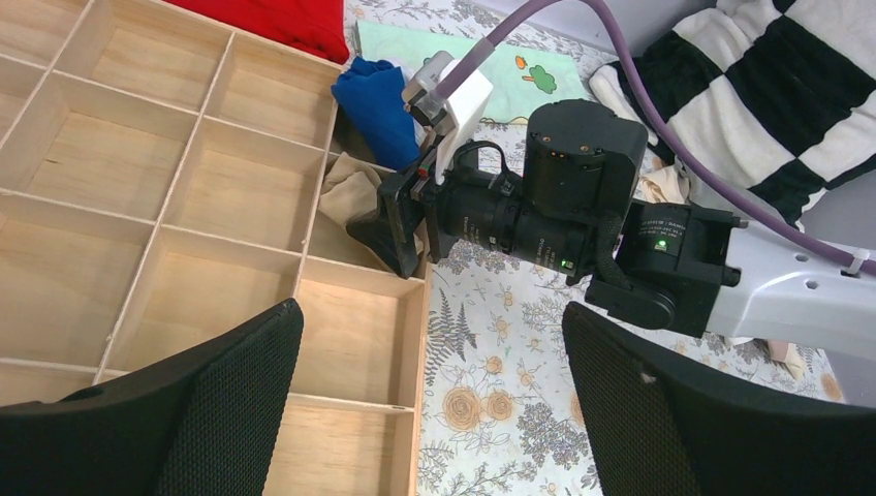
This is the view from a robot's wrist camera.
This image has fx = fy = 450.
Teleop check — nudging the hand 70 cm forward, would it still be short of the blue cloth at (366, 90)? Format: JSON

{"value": false}

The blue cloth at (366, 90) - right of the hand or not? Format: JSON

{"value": false}

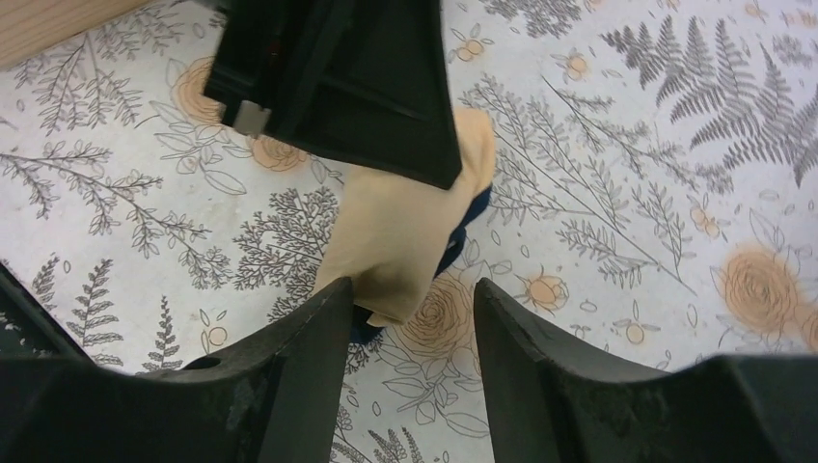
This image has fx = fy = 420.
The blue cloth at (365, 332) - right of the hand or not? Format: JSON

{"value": false}

